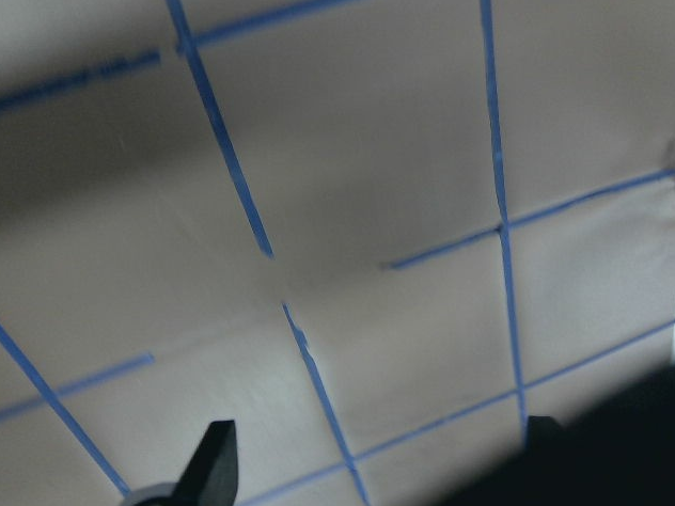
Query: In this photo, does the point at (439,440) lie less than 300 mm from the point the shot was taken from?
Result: no
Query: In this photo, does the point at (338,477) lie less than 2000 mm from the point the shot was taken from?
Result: yes
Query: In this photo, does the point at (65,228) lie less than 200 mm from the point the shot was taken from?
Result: no
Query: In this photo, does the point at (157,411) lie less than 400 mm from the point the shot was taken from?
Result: no
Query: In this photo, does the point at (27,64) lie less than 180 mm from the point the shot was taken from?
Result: no
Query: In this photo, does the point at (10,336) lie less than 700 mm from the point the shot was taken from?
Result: yes
